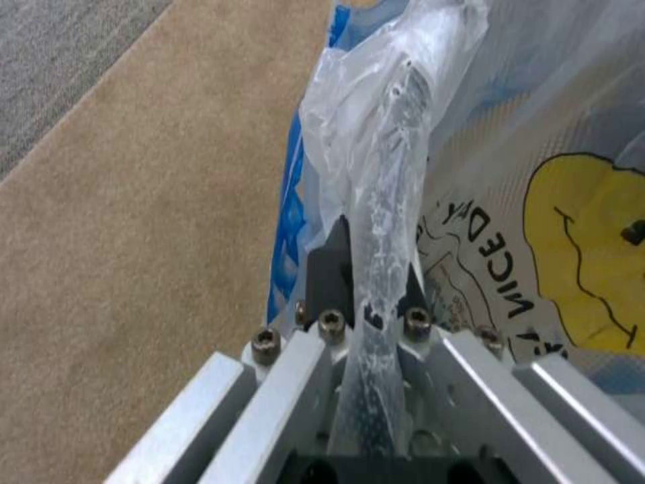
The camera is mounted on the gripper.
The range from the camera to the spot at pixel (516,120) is 7.5 inches.
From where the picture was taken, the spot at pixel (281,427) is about 2.6 inches away.
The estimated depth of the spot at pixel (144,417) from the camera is 13.0 inches.
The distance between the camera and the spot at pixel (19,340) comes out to 13.2 inches.
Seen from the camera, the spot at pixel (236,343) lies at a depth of 14.6 inches.
